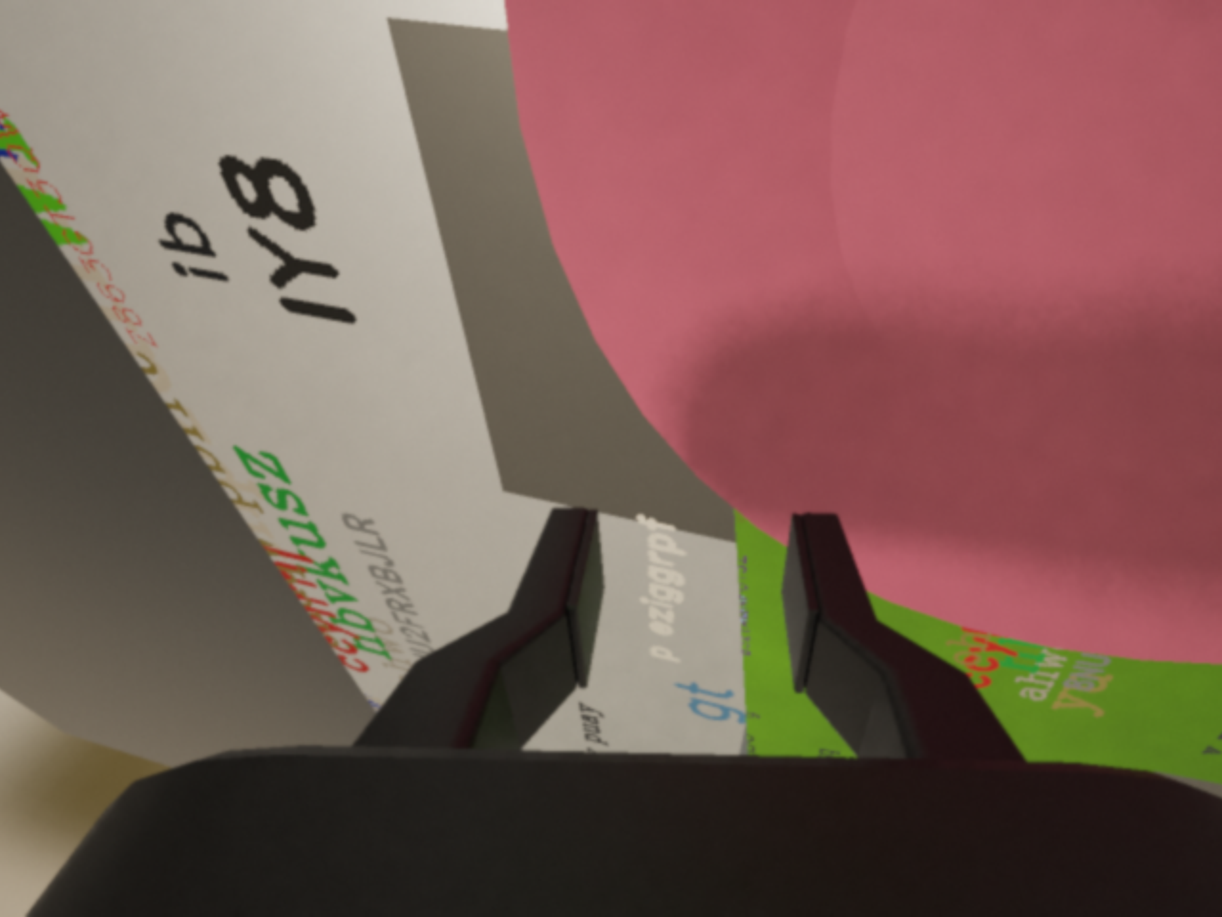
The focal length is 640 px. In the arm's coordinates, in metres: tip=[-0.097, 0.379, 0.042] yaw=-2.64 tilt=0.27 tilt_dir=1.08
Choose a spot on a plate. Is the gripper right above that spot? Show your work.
Plate: at (1064, 298)
Going straight down, the gripper lands at: (733, 427)
Offset right in the picture: about 0.060 m
Offset up in the picture: about 0.038 m
Picture right, in the arm's axes = (cos(yaw), sin(yaw)) = (cos(-2.64), sin(-2.64)) = (-0.877, -0.481)
Picture up, in the arm's axes = (-sin(yaw), cos(yaw)) = (0.481, -0.877)
Move = offset right * picture right + offset up * picture up = 0.060 * (-0.877, -0.481) + 0.038 * (0.481, -0.877) = (-0.034, -0.062) m
New position = tip + move = (-0.097, 0.379) + (-0.034, -0.062) = (-0.131, 0.317) m
Distance to move = sqrt((-0.034)^2 + (-0.062)^2) = 0.071 m
Lined up (within 0.02 m)? 0.071 >= 0.02, so no
